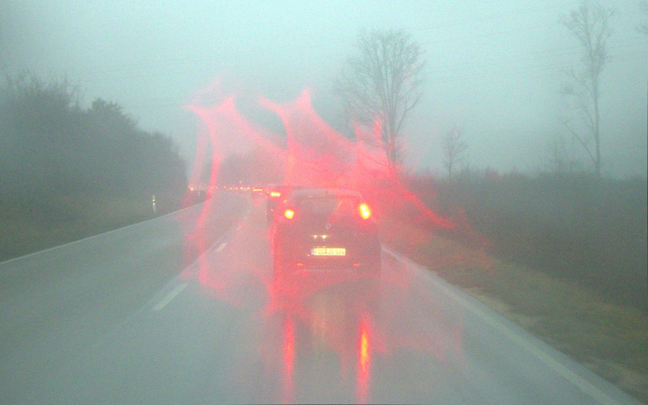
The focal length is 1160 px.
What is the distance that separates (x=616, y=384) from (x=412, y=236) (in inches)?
308

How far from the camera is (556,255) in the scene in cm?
3138

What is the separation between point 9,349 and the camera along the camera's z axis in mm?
10570

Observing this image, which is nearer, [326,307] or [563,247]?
[326,307]

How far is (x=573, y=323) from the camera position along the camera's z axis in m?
13.0

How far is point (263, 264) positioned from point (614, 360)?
725 cm

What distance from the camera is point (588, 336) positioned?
1163 cm

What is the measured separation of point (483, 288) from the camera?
1708 cm

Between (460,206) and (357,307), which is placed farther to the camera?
(460,206)

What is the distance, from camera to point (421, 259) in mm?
16600

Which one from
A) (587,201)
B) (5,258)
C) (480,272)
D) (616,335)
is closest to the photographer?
(616,335)

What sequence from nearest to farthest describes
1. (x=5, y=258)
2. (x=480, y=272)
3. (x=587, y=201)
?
(x=480, y=272) < (x=5, y=258) < (x=587, y=201)

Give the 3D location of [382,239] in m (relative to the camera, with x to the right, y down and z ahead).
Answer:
(0.88, 0.59, 16.73)

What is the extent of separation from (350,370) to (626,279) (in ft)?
27.8

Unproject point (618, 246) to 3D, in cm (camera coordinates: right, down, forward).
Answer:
(576, 93, 2245)

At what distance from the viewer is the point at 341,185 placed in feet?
55.4

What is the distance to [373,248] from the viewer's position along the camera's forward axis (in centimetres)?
1676

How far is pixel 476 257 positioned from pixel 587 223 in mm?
6873

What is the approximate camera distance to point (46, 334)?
38.0ft

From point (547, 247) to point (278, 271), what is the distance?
1613 centimetres

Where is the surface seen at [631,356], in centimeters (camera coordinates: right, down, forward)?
(276, 140, 1029)

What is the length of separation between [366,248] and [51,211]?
88.8 feet

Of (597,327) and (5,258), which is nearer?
(597,327)
